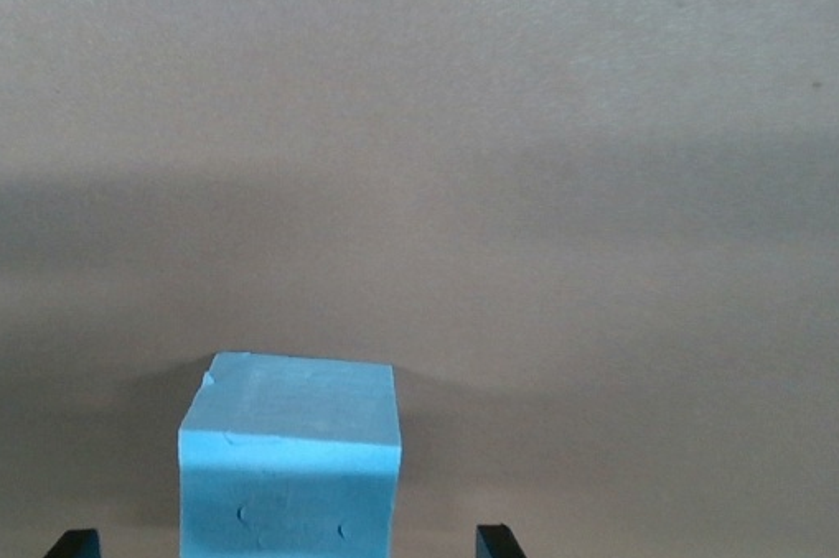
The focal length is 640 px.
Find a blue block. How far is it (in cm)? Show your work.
Location: (289, 486)
Opposite edges: (179, 480), (395, 497)
Apparent size = √((395 − 179)² + (497 − 480)²) = 217 px
Physical size ≈ 5.3 cm
Distance = focal length × physical size ÷ apparent size = 640 × 5.3 ÷ 217 = 15.6 cm
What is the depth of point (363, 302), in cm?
21.2
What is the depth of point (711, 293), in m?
0.206
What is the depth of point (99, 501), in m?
0.241
